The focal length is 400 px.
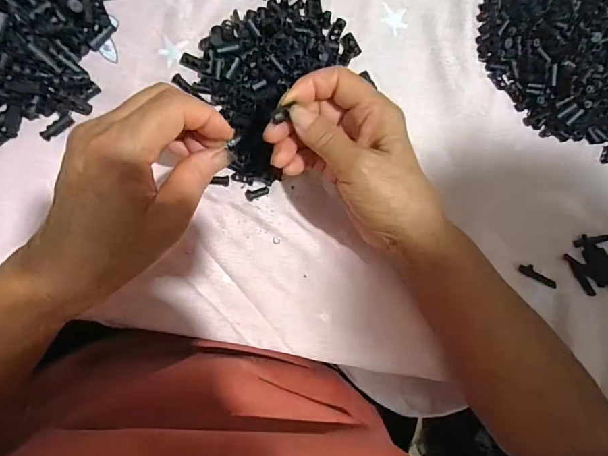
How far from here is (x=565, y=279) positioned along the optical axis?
324 millimetres

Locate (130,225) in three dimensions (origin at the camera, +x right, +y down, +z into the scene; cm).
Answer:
(-9.1, -0.1, 22.1)

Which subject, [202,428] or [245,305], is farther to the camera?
[245,305]

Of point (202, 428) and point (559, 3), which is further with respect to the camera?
point (559, 3)

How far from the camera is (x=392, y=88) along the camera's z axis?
1.104 feet

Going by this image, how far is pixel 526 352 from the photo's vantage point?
0.275 meters

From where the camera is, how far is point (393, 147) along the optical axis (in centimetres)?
24.6

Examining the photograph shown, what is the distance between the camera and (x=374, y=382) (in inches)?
15.08

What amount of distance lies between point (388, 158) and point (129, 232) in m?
0.153

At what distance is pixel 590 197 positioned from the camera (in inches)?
13.09

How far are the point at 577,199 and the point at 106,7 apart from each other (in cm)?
42.2

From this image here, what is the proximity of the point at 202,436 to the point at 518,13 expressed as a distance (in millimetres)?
399

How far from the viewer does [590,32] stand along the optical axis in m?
0.318

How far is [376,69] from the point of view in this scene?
0.337 meters

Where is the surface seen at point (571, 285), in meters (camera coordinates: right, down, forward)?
(0.228, 0.049, 0.323)

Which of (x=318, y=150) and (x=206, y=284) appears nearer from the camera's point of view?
(x=318, y=150)

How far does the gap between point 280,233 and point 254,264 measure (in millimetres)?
32

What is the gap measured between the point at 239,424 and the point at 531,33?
1.237 ft

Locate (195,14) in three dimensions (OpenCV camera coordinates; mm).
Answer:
(-88, -174, 335)

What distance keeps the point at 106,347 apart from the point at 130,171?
216 millimetres

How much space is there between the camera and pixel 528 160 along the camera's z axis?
33.3cm
